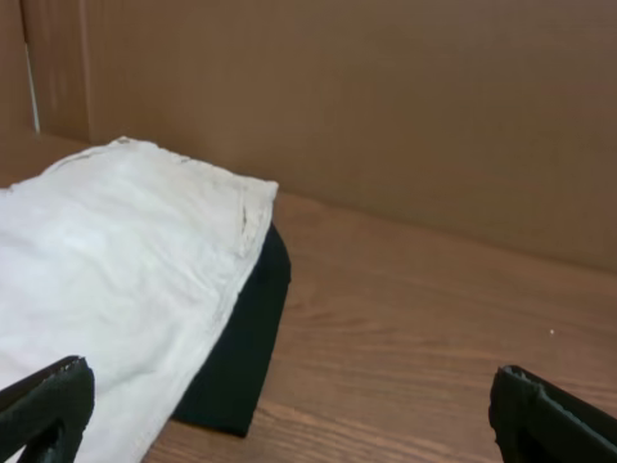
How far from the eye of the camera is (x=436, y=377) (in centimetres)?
36.2

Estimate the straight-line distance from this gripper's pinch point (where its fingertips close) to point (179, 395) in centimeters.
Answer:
22.5

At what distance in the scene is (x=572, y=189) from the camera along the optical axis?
57.5 cm

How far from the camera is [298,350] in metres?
0.36

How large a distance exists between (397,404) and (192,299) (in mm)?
186

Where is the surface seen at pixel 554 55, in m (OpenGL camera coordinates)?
(0.290, 0.207, -0.497)

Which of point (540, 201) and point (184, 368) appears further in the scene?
point (540, 201)

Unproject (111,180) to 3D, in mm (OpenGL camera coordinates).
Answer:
(-201, 52, -418)

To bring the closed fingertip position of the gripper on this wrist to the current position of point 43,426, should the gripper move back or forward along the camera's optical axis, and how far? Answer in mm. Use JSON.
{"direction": "back", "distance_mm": 19}

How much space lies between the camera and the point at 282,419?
11.56 inches

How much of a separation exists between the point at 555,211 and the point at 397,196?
21.9 cm

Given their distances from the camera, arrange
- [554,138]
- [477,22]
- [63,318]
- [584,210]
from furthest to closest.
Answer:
[584,210] > [554,138] > [477,22] > [63,318]

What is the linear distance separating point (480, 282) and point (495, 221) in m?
0.14

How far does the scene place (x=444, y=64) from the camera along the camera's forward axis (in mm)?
520

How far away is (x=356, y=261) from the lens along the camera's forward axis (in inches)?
19.81

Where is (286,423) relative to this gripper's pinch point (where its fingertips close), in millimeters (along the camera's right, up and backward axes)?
(-12, -101, -196)

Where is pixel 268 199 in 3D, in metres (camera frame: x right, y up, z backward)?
(-0.053, 0.041, -0.547)

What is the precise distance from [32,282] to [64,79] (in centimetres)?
44.4

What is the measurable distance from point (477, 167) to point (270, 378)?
0.42 meters

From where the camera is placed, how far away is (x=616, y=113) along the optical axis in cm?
51.9

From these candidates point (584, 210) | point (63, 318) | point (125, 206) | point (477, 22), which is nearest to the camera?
point (63, 318)

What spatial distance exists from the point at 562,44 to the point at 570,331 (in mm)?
329

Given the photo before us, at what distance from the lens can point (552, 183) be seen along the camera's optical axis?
1.884 ft

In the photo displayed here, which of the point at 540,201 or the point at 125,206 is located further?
the point at 540,201

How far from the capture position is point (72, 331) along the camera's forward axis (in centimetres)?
28.6

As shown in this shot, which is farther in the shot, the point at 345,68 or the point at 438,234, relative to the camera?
the point at 438,234

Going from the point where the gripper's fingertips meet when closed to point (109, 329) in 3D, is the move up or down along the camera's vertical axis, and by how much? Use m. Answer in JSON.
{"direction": "down", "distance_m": 0.037}
